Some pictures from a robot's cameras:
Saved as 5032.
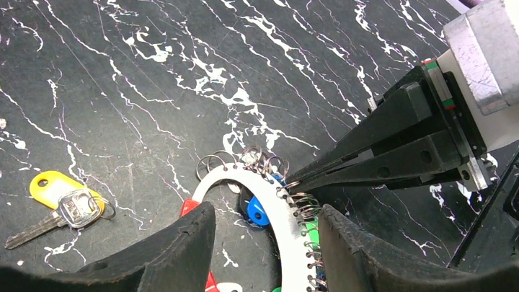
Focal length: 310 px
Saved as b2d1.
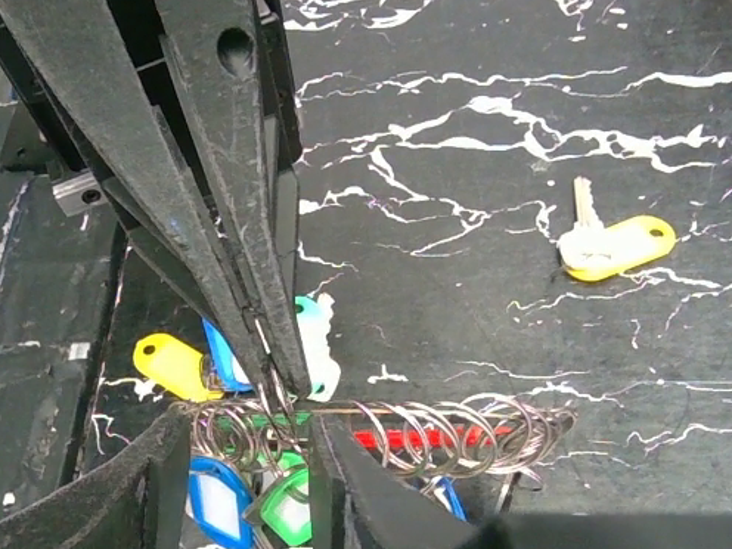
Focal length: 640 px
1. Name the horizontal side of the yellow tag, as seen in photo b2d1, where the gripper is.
right
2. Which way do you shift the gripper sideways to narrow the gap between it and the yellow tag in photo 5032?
left
